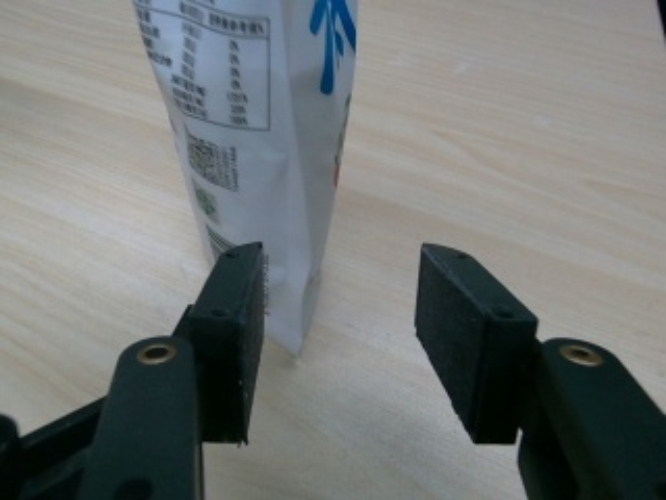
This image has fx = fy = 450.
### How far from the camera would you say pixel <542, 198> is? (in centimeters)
roughly 24.3cm

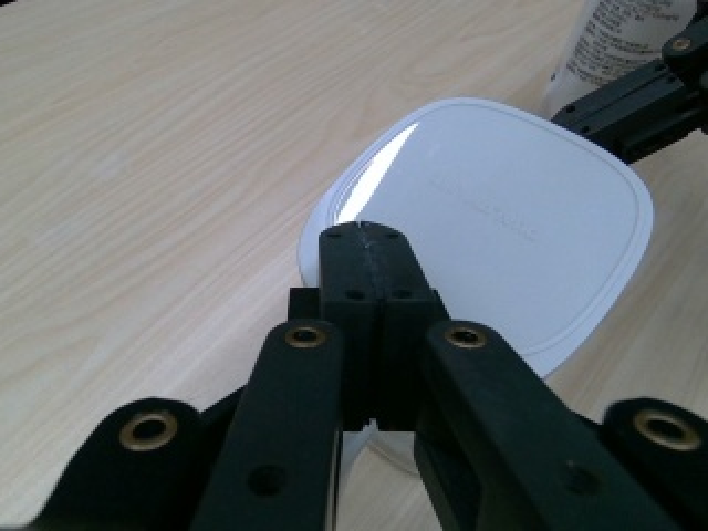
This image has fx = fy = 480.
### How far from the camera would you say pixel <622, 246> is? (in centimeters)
roughly 10.9cm

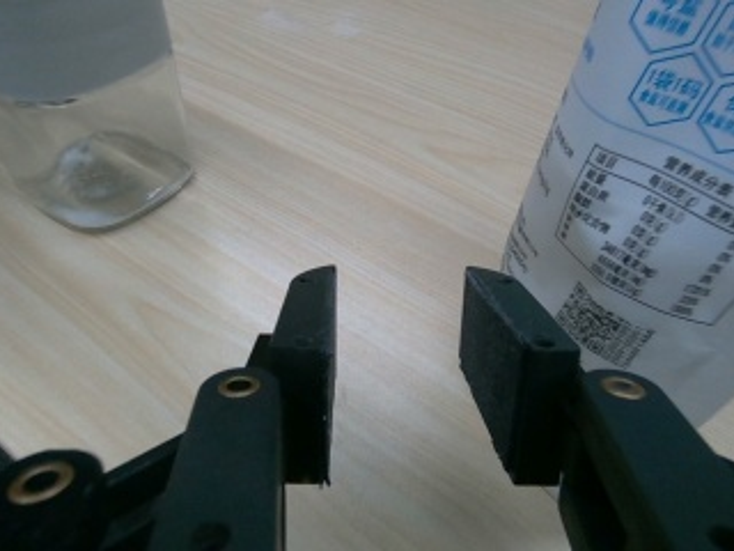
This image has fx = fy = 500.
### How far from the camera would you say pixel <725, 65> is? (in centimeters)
roughly 8.4cm

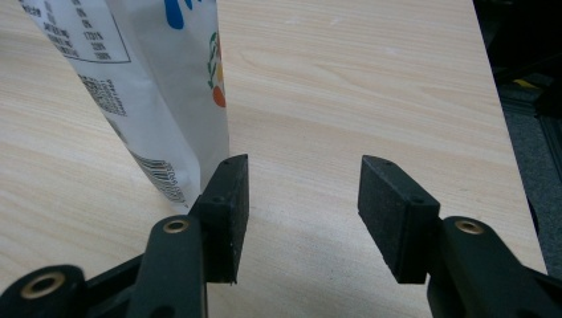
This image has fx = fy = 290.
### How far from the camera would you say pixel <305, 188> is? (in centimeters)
roughly 16.6cm

